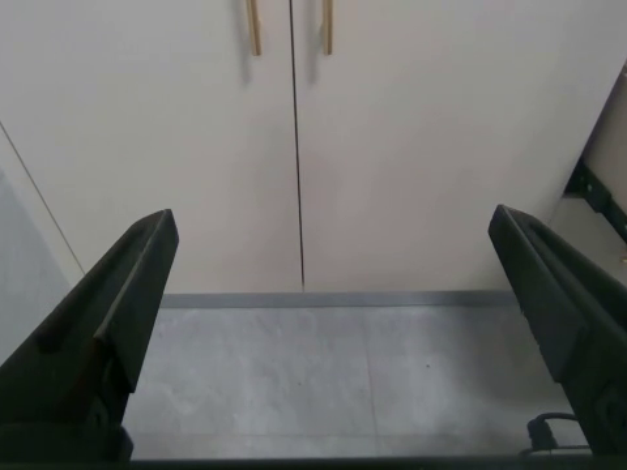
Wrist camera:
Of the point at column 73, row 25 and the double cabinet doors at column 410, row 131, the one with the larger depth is the double cabinet doors at column 410, row 131.
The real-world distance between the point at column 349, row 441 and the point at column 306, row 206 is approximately 40.7 cm.
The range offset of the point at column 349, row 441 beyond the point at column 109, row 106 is 19.3 cm.
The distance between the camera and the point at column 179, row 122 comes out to 53.8 cm.
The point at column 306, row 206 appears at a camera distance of 64.0 cm.
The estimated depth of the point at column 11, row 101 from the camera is 51.7 cm.
